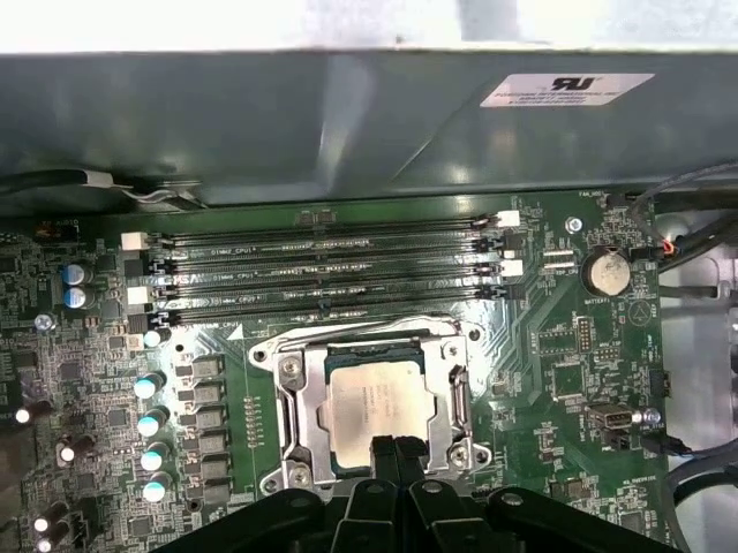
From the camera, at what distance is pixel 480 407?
0.678 ft

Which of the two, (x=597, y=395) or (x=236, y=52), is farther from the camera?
(x=597, y=395)

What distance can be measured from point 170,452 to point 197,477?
1.6cm

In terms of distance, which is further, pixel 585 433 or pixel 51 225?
pixel 585 433

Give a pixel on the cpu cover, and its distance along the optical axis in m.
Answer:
(302, 418), 0.189 m

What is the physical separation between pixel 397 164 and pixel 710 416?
0.739ft

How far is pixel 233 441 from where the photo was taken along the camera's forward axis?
7.52 inches

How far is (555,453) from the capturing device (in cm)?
21.3

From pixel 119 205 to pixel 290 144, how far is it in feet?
0.295

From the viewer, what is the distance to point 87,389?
182 millimetres

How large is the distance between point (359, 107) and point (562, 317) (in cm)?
15.8

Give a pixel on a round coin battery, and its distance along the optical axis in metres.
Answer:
[605, 273], 0.208 metres

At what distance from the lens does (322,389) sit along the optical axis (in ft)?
0.621

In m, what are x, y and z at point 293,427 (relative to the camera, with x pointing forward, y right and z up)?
(0.190, -0.030, -0.061)

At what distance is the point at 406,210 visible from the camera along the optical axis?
0.199 m

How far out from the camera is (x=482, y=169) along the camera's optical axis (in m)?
0.167

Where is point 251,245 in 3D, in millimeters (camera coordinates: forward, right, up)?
(190, -47, 15)

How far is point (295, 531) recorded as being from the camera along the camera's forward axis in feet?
0.320
